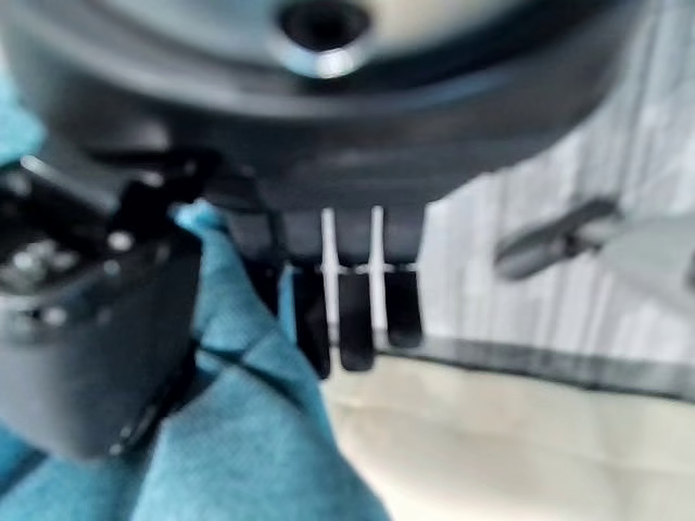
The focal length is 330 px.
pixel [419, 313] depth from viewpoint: 13.2cm
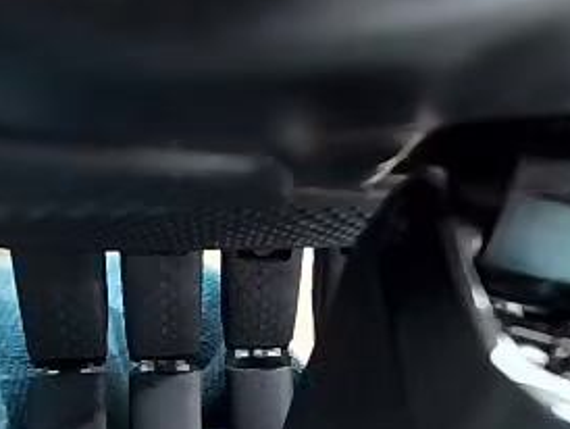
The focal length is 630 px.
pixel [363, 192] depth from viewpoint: 8.0cm
